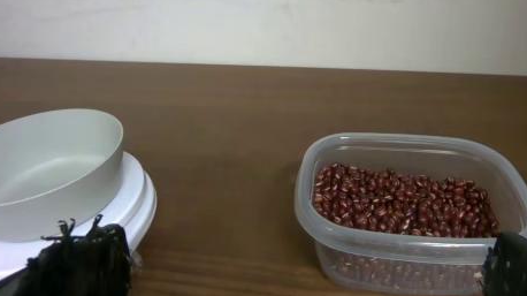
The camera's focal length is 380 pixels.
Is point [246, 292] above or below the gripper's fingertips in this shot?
below

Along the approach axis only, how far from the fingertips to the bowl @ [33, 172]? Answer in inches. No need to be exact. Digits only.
8

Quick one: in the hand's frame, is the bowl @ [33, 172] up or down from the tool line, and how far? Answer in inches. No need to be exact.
4 down

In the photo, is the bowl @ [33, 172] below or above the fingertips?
above

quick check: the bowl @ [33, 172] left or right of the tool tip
left

